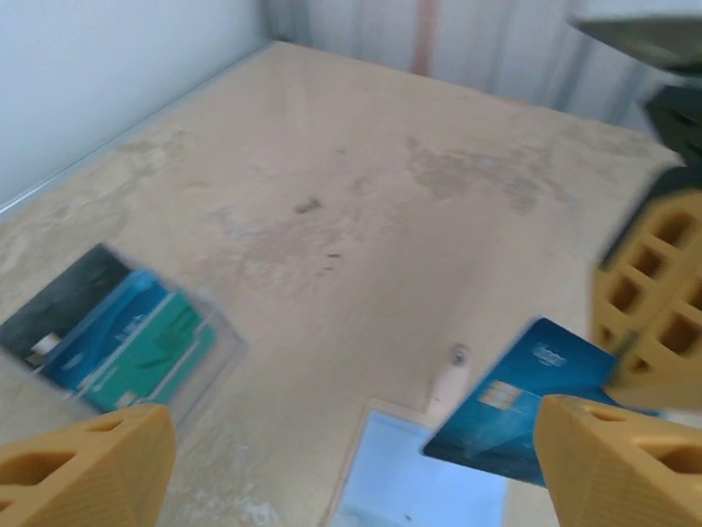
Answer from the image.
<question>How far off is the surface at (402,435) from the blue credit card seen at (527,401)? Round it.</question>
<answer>I'd say 7 in.</answer>
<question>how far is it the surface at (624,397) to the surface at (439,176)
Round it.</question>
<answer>I'd say 15 in.</answer>
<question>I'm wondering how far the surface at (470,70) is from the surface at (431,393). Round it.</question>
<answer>21 in</answer>
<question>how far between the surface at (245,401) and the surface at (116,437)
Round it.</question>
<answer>About 10 in.</answer>
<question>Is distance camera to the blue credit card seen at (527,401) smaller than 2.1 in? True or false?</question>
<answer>False</answer>
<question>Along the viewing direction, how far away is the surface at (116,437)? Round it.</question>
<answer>Maybe 3 in.</answer>
